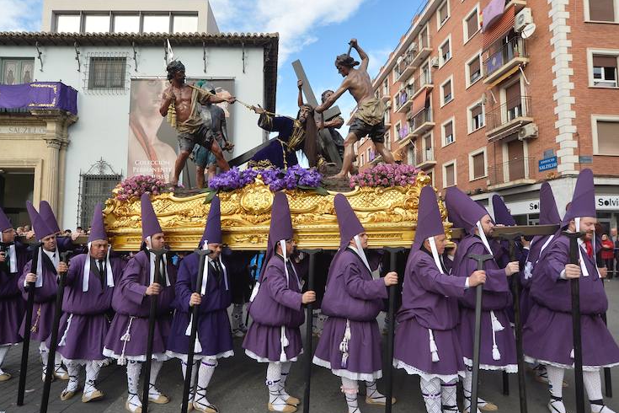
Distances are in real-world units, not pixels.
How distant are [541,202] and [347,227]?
254 cm

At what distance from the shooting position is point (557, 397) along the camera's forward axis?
386 centimetres

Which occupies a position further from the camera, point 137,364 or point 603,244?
point 603,244

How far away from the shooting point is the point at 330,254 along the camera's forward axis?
21.3 feet

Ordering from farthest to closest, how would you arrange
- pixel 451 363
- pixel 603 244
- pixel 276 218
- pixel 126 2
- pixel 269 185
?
pixel 126 2 → pixel 603 244 → pixel 269 185 → pixel 276 218 → pixel 451 363

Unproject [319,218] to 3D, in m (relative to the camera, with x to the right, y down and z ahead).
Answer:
(0.12, 0.16, 4.68)

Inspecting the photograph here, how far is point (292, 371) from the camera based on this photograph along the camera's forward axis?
5105 mm

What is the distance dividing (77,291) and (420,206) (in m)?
3.82

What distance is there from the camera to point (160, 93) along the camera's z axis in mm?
14705

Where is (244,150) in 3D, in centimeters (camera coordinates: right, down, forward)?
(-250, -212, 1422)

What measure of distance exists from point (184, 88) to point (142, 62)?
1172 centimetres

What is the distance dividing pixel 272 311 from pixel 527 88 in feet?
61.3

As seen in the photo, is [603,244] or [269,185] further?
[603,244]

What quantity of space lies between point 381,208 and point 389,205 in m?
0.11

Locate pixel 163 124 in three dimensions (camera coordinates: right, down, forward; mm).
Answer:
(-5744, -3212, 14469)

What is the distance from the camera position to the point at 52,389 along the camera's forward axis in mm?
4240

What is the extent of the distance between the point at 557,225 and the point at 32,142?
16.8m

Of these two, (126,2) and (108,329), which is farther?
(126,2)

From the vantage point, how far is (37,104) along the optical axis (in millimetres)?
13631

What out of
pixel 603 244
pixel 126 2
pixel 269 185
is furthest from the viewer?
pixel 126 2

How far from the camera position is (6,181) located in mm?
17280

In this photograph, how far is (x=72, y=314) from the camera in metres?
4.02

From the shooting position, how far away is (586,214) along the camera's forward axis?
3717 mm
